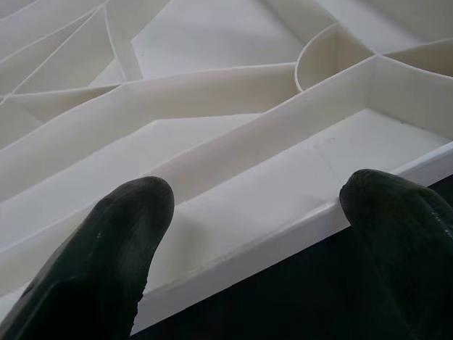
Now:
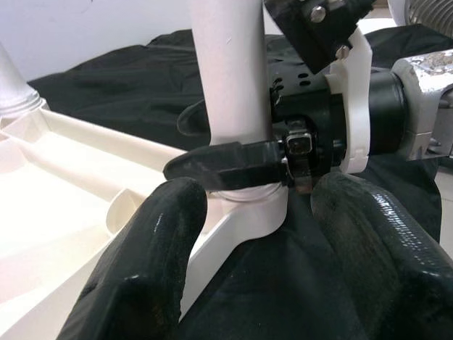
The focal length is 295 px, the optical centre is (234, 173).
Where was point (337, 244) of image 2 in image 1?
on the gripper
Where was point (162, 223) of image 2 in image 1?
on the gripper
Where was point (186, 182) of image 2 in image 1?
on the gripper
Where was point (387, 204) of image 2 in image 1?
on the gripper
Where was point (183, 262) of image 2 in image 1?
on the gripper
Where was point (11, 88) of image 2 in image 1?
out of view
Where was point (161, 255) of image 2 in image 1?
on the gripper
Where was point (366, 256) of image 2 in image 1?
on the gripper
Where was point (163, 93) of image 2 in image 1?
out of view
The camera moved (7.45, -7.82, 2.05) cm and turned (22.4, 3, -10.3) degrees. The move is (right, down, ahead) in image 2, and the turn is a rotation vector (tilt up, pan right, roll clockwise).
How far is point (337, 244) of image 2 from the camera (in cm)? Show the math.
Match in image 1: it moves with the camera, so can't triangulate
Depth ≈ 8.4 cm
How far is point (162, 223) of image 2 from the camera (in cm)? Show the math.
Match in image 1: it moves with the camera, so can't triangulate
Depth ≈ 6.8 cm
